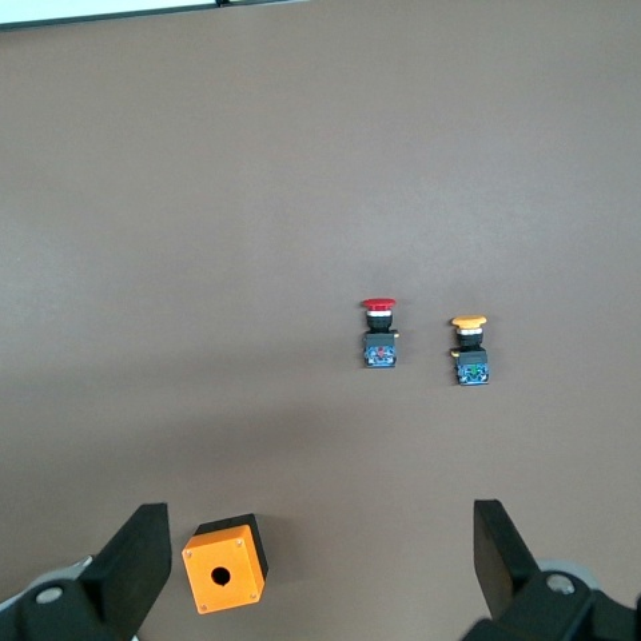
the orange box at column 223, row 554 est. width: 9 cm
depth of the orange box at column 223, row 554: 57 cm
